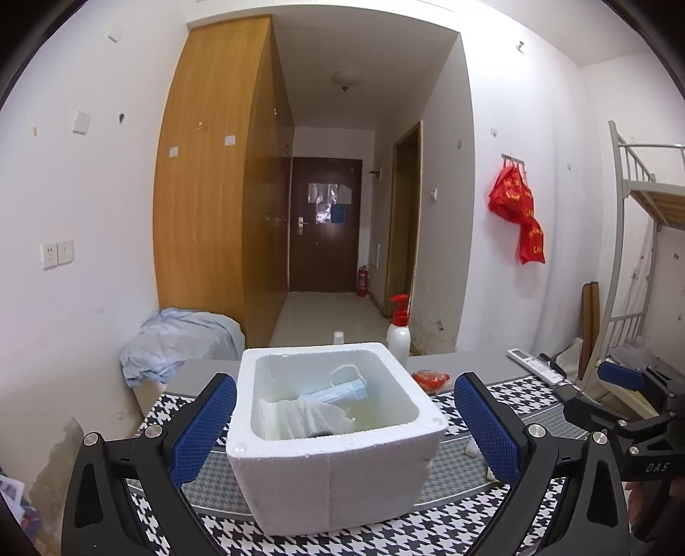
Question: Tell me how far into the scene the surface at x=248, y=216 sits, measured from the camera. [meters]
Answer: 1.411m.

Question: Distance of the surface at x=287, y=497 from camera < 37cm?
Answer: Yes.

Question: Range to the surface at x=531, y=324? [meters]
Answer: 1.573m.

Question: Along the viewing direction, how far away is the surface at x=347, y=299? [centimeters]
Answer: 376.5cm.

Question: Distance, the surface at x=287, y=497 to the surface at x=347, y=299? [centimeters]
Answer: 360.0cm.

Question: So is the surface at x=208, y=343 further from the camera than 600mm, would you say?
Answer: Yes.

